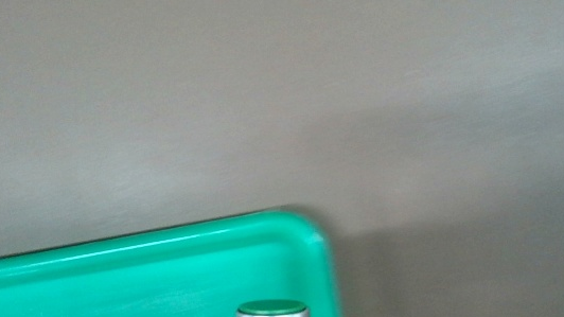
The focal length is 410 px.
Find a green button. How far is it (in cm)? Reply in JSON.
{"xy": [268, 306], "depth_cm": 13.9}
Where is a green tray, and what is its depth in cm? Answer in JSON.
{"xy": [115, 309], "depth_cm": 26.0}
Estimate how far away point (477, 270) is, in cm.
25.4
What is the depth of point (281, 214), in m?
0.232
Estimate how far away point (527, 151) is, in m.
0.245
